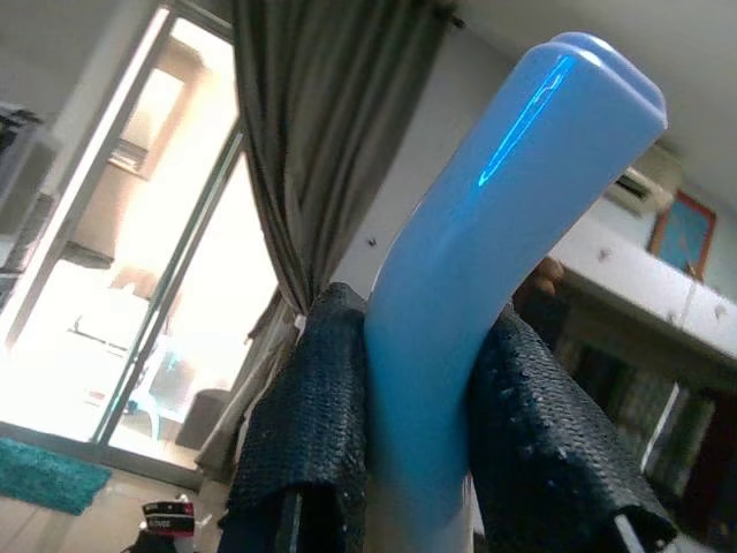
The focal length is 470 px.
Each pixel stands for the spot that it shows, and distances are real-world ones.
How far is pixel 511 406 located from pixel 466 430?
0.015 m

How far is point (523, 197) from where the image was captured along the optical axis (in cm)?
6.9

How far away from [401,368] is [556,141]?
41 millimetres

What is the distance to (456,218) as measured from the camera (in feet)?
0.232

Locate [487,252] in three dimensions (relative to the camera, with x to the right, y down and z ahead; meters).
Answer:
(0.018, -0.003, 0.070)

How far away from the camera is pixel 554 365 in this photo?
7.1cm

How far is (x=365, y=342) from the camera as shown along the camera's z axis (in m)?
0.077

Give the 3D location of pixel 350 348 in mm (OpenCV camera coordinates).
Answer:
(-3, 12, 74)

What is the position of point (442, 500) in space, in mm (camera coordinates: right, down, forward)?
(12, 38, 78)

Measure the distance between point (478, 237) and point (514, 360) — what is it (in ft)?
0.062

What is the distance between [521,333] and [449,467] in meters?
0.025

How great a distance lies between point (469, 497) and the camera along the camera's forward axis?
81mm

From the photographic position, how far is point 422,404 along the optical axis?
0.074 meters

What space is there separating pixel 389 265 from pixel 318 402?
0.027 m

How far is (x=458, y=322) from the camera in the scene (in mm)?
71

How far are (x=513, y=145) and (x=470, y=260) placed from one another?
0.018 m

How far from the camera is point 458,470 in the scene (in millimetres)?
77

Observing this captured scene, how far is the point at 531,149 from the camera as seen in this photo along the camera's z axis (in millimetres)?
68
